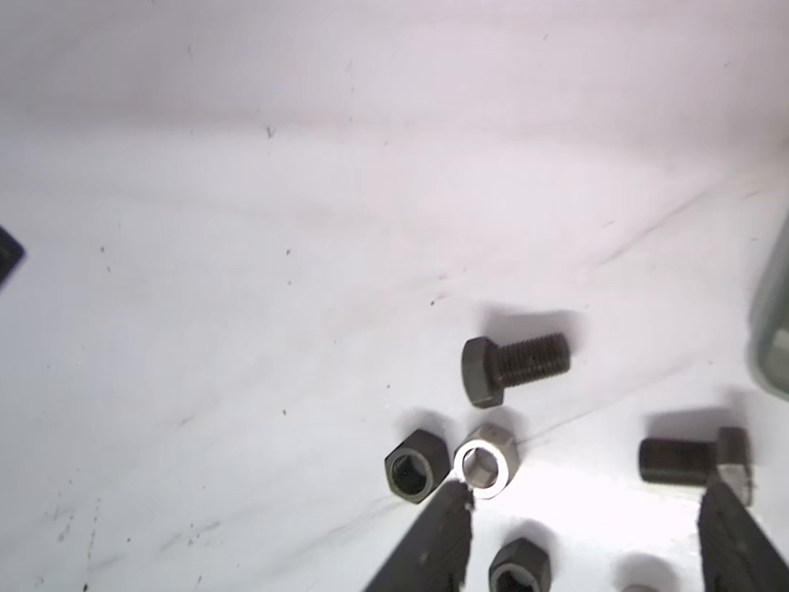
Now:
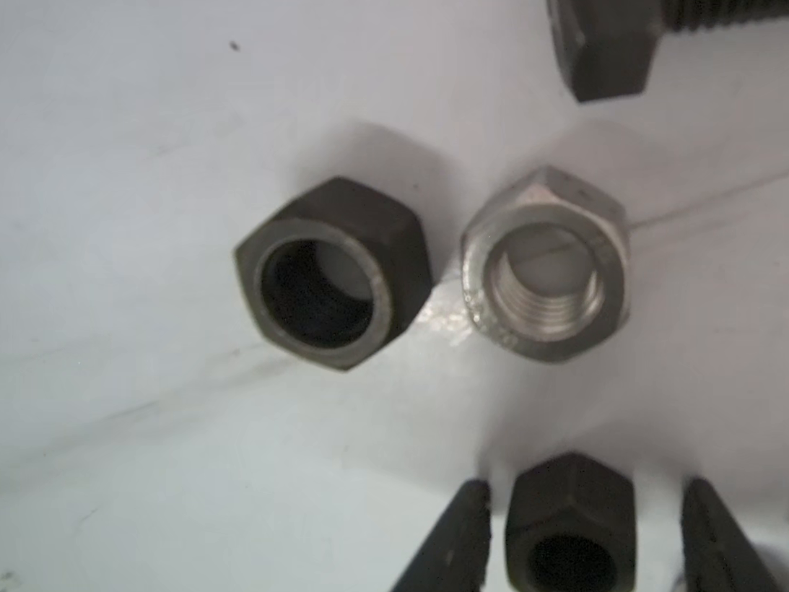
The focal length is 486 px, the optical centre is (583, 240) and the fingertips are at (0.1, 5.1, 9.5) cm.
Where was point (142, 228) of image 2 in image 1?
[352, 450]
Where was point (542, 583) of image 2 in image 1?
out of view
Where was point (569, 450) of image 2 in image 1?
[512, 540]
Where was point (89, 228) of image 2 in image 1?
[334, 451]
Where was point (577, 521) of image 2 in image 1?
[510, 567]
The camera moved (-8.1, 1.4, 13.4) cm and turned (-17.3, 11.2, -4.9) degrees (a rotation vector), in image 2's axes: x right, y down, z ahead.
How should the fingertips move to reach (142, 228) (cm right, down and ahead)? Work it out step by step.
In image 1: (352, 450)
Lens distortion: small
With the camera's turn undone = (352, 450) rotated by (17.3, -11.2, 4.9) degrees = (234, 281)
Shift in x = 234 - 142 = 92 px
Pixels from centre = 234 - 583 = -349 px
Depth = (focal length × move right - pixels from centre × move ahead) / shift = (486 × (-8.1) - (-349) × 13.4) / 92 = (-3936.6 - (-4676.6)) / 92 = 740 / 92 = 8.0 cm
Right of the camera = (x - centre x) × depth / focal length = (142 - 583) × 8.0 / 486 = -7.3 cm
Down from the camera = (y - centre y) × depth / focal length = (228 - 240) × 8.0 / 486 = -0.2 cm
From the fingertips = (right, down, depth) - fingertips = (-7.3, -0.2, 8.0) - (0.1, 5.1, 9.5) = (-7.4, -5.3, -1.5) cm
Would the fingertips close on that exact spot? no
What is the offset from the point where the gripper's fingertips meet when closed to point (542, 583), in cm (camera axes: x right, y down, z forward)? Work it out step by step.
In image 1: out of view, so can't triangulate
Depth by eye ≈ 9.0 cm
Right of the camera ≈ -0.8 cm
Down from the camera ≈ 5.9 cm
From the fingertips = (right, down, depth) - fingertips = (-0.8, 5.9, 9.0) - (0.1, 5.1, 9.5) = (-0.9, 0.8, -0.5) cm
Would the fingertips close on that exact spot? yes
